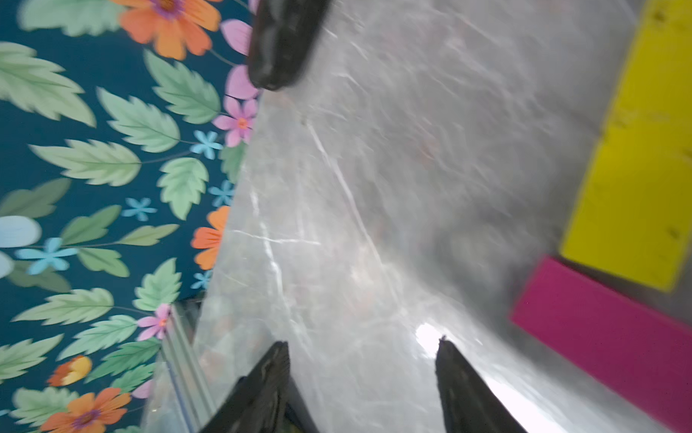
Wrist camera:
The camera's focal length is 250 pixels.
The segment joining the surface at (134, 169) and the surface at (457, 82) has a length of 12.6 inches.
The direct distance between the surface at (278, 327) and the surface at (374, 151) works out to 6.1 inches.
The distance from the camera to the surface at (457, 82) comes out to 5.2 inches.
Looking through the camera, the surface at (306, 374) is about 7.5 inches away.
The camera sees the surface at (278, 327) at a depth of 8.4 inches.
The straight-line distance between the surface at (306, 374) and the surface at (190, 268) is 10.1 inches.
